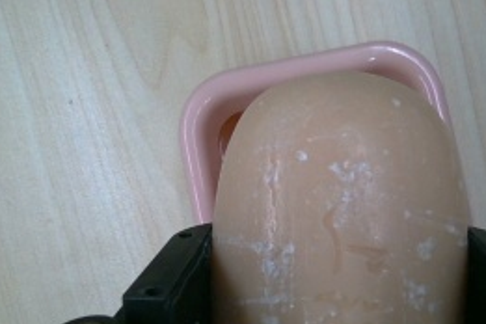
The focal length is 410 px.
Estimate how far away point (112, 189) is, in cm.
15.6
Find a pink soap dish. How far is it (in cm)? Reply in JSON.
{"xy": [218, 103], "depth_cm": 12.5}
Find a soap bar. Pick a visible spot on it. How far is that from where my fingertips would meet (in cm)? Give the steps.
Where the fingertips would meet: pixel (327, 244), depth ≈ 11.2 cm
Soap bar: pixel (337, 256), depth ≈ 7.2 cm
Forward = object depth − fingertip depth = 7.2 − 11.2 = -4.0 cm
Right of the fingertips ≈ -0.1 cm
Down from the fingertips ≈ 0.0 cm
Straight-line distance = √(forward² + right² + down²) = √((-4.0)² + (-0.1)² + 0.0²) = 4.0 cm
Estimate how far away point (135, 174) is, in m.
0.157
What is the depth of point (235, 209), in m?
0.078
